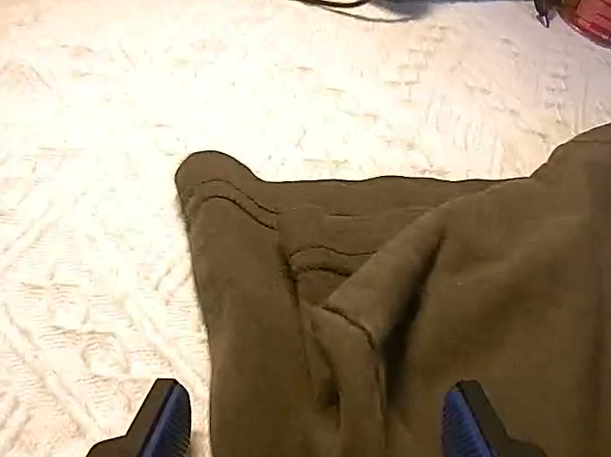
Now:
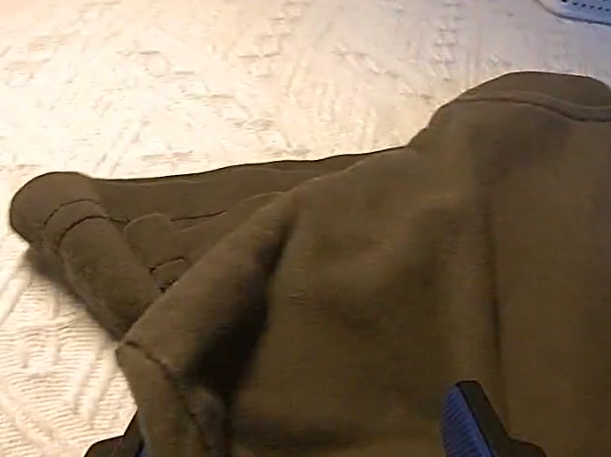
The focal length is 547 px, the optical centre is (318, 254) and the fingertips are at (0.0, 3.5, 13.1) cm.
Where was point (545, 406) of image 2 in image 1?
out of view
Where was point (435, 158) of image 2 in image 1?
[555, 189]
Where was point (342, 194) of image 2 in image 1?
[481, 211]
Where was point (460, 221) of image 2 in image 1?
[574, 246]
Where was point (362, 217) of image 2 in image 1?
[496, 234]
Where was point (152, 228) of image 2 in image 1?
[315, 223]
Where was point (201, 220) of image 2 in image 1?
[356, 218]
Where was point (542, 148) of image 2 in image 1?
out of view
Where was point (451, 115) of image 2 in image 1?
[569, 153]
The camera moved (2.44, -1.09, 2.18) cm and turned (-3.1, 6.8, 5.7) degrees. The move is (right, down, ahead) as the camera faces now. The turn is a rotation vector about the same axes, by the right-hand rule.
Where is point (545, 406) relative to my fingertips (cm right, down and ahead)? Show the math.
Match in image 1: out of view, so can't triangulate
Depth ≈ 13.1 cm
Right of the camera ≈ 6.0 cm
Down from the camera ≈ 4.0 cm
Offset = (right, down, depth) - fingertips = (6.0, 4.0, 13.1) - (0.0, 3.5, 13.1) = (6.0, 0.5, 0.0) cm
Would closing now pinch that exact spot? no
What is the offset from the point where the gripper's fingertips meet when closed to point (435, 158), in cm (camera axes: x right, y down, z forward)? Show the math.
Match in image 1: (555, 189)
Lens distortion: too large to triangulate
Depth ≈ 16.8 cm
Right of the camera = (x - centre x) · depth / focal length = (435 - 318) · 16.8 / 547 = 3.6 cm
Down from the camera = (y - centre y) · depth / focal length = (158 - 254) · 16.8 / 547 = -2.9 cm
Offset = (right, down, depth) - fingertips = (3.6, -2.9, 16.8) - (0.0, 3.5, 13.1) = (3.6, -6.4, 3.7) cm
Would closing now pinch that exact spot? no
